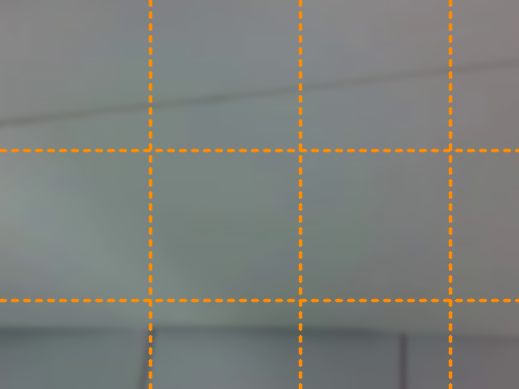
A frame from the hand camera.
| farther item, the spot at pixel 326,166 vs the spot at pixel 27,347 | The spot at pixel 27,347. |
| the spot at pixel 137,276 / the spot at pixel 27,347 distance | 44 centimeters. |
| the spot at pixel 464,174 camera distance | 46 centimeters. |
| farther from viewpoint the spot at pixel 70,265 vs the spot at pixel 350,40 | The spot at pixel 70,265. |
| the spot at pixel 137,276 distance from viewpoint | 77 centimeters. |
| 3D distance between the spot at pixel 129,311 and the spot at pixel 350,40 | 68 centimeters. |
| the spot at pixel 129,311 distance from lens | 92 centimeters. |
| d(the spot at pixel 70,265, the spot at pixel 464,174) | 48 centimeters. |
